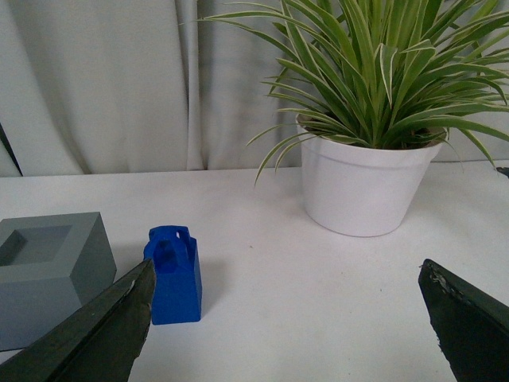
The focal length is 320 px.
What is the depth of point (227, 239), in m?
0.419
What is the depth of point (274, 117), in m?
0.543
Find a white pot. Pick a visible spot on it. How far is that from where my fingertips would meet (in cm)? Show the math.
Where the fingertips would meet: at (279, 266), depth ≈ 10.0 cm
White pot: at (362, 192), depth ≈ 37.4 cm
Ahead = object depth - fingertip depth = 37.4 - 10.0 = 27.4 cm
Right of the fingertips ≈ 11.9 cm
Down from the fingertips ≈ -2.6 cm
Total distance = √(ahead² + right² + down²) = √(27.4² + 11.9² + (-2.6)²) = 30.0 cm
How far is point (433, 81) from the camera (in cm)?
32.9
